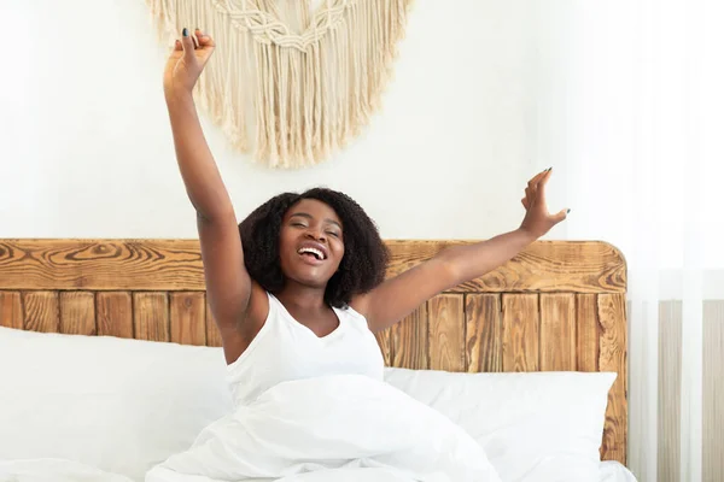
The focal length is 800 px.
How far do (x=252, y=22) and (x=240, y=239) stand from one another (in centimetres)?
75

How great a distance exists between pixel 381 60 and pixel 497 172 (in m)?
0.39

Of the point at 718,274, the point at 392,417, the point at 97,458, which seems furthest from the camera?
the point at 718,274

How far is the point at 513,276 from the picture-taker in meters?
1.80

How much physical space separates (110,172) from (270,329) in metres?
0.85

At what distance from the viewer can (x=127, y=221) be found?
6.43ft

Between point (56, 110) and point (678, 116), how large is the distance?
145cm

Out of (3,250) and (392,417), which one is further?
(3,250)

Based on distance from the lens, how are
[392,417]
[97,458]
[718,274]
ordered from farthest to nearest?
[718,274]
[97,458]
[392,417]

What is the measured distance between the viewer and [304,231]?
54.0 inches

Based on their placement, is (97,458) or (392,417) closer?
(392,417)

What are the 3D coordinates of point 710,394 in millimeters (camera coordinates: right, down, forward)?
(768, 339, 1764)

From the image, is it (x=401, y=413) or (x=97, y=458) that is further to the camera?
(x=97, y=458)

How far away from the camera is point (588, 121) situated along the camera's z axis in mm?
1854

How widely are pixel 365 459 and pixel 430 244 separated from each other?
0.72m

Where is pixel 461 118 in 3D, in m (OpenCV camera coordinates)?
(0.24, -0.30, 1.94)

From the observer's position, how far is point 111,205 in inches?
77.0

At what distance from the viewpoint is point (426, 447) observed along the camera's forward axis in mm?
1188

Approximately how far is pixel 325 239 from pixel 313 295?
0.37 ft

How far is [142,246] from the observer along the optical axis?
1.82 metres

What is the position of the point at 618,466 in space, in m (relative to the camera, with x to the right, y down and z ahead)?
(0.54, 0.47, 1.67)

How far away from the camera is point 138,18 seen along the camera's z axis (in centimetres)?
194

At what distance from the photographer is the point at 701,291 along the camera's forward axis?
166 centimetres
